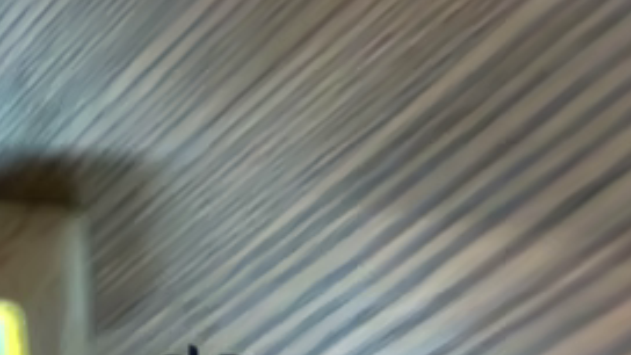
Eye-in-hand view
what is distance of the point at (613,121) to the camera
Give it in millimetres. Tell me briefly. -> Measured from the camera, the point at (613,121) is 122 mm away.
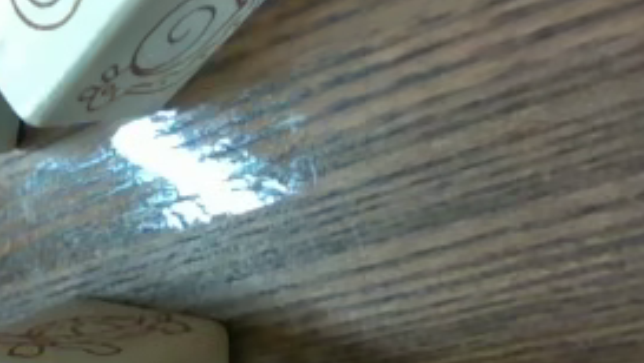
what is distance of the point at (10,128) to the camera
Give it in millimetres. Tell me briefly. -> Measured from the camera, the point at (10,128) is 119 mm away.
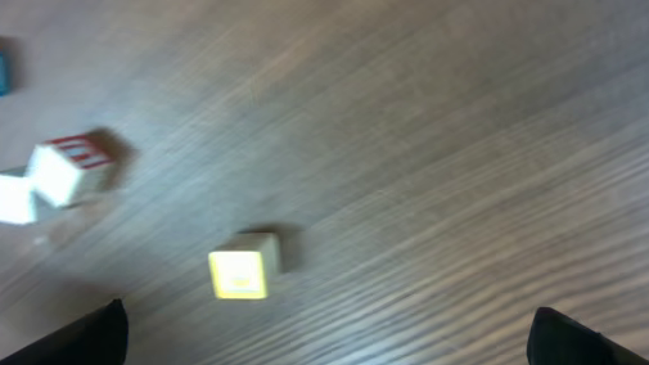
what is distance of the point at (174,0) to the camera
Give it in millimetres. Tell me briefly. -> Measured from the camera, the point at (174,0) is 238 mm away.
